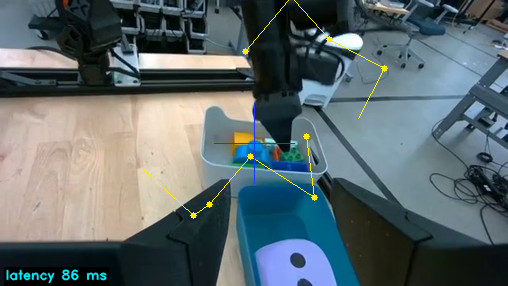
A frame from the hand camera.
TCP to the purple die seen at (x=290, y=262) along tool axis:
0.113 meters
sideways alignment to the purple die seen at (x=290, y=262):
right by 0.026 meters
